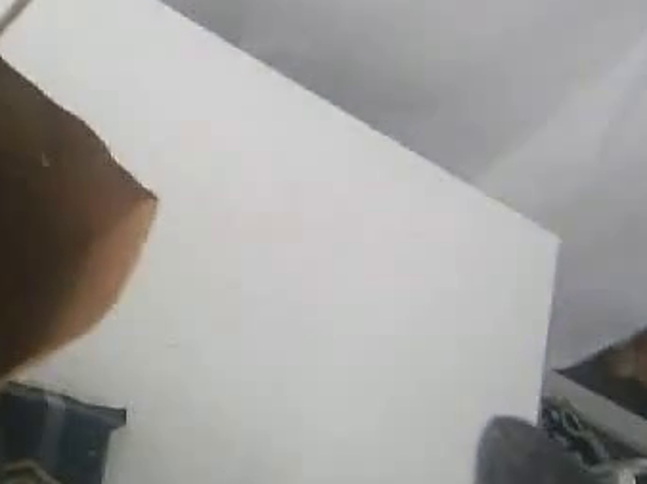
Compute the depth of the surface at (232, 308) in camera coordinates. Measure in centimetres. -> approx. 60.3 cm
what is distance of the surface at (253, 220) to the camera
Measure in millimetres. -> approx. 642 mm
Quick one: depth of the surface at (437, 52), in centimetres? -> approx. 73.9 cm
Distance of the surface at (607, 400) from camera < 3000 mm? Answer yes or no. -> yes
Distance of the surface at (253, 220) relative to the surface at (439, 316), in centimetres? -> approx. 15.3 cm
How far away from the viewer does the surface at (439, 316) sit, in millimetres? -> approx. 685 mm
